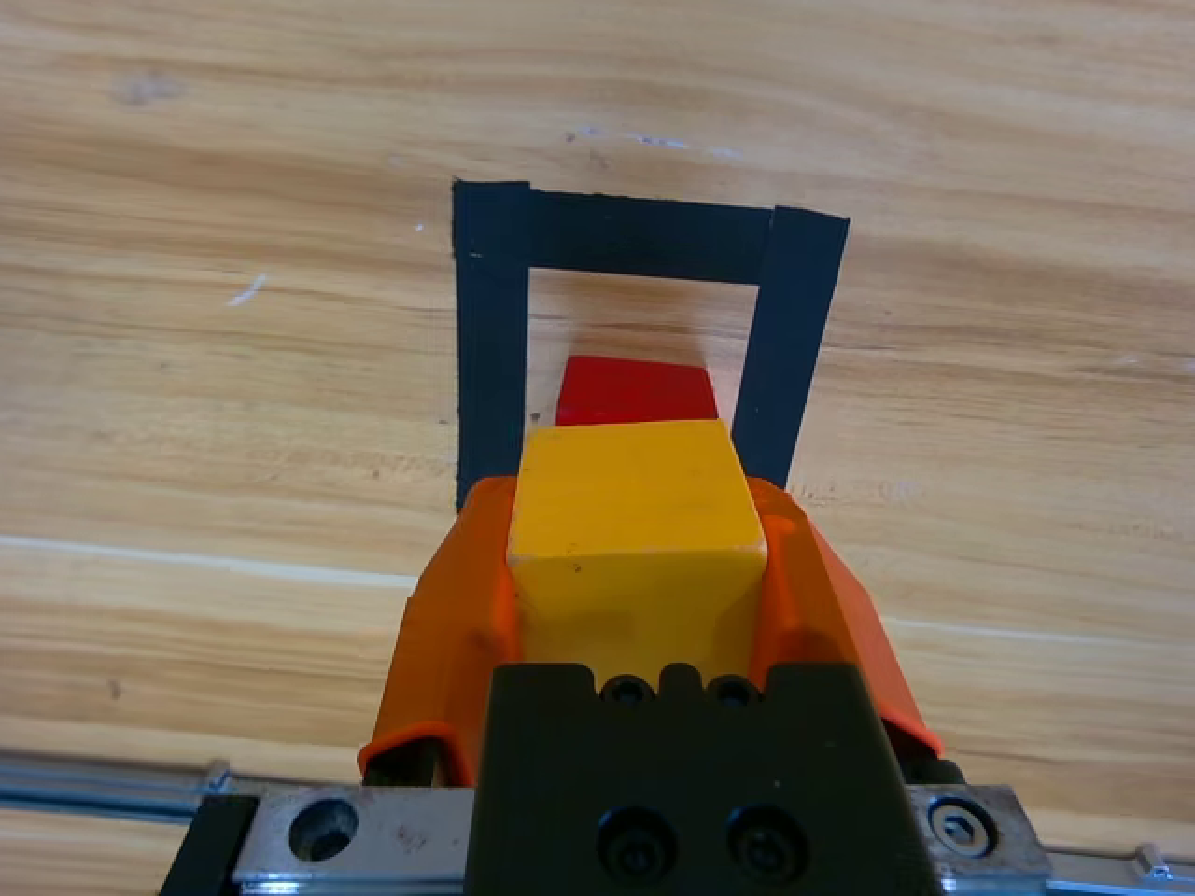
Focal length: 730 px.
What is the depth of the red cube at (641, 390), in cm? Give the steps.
True size ≈ 4.1 cm
Endpoints: (561, 390), (712, 390)
Apparent size = 712 − 561 = 151 px
Distance from the camera = focal length × true size / apparent size = 730 × 4.1 / 151 = 19.8 cm
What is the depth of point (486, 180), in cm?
18.7
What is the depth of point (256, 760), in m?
0.300
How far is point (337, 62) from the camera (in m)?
0.175
